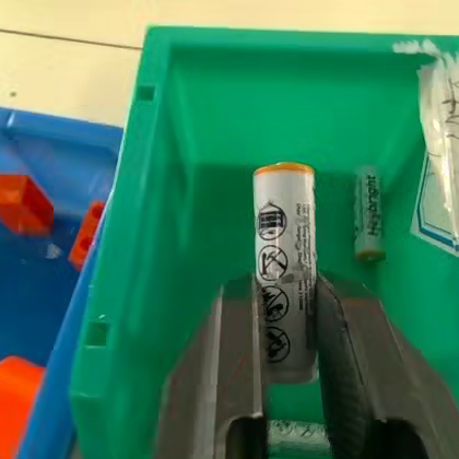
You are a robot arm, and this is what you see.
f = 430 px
How far into the scene is the silver-grey battery at column 367, row 185, counting from the camera?
a) 13 cm
b) 34 cm
c) 21 cm
c
